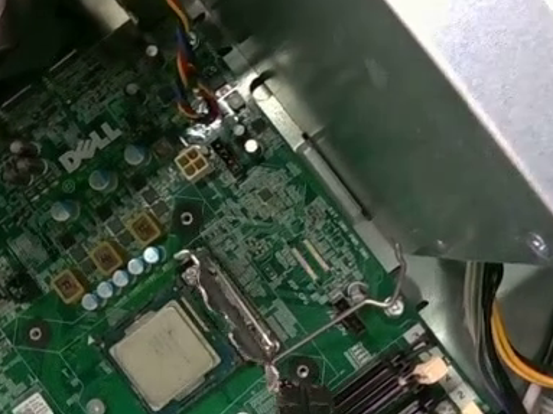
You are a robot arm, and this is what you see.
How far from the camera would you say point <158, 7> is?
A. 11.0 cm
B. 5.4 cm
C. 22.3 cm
C
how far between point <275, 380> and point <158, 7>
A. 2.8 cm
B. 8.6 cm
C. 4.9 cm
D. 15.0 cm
D
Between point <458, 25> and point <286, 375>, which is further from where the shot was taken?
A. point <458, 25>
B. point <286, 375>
B
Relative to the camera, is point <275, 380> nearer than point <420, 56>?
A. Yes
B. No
B
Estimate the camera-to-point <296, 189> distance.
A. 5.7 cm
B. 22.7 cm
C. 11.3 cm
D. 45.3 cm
B
